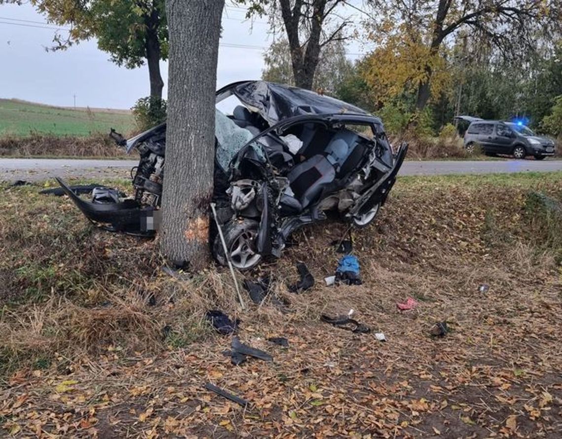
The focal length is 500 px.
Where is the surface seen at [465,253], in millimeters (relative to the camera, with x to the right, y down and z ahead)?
(2992, 549, 8188)

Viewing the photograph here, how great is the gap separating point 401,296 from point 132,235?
338 cm

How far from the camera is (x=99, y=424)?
10.9 ft

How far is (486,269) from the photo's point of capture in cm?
762

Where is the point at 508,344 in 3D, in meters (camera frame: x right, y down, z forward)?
(2.27, 1.25, 5.03)

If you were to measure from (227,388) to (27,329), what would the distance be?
1965 mm

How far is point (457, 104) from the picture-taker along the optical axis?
37688 millimetres

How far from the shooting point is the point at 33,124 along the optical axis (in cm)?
2378

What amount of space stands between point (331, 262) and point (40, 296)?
3648mm

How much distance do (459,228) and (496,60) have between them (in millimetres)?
14009

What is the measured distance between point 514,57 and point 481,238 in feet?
43.6

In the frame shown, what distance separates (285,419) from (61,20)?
51.1 ft

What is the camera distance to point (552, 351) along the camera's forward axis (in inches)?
193

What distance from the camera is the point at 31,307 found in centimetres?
477

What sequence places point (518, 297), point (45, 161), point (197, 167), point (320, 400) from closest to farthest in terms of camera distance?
point (320, 400), point (197, 167), point (518, 297), point (45, 161)

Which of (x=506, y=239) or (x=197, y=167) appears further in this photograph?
(x=506, y=239)

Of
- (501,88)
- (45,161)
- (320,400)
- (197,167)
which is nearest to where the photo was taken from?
(320,400)

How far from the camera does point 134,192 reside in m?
6.52

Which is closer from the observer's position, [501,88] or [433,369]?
[433,369]

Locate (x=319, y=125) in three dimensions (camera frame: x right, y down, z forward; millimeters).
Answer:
(512, -1265, 6750)

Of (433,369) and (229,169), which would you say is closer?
(433,369)

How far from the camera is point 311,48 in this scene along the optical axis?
14.4 meters

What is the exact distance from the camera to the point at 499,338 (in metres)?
5.17
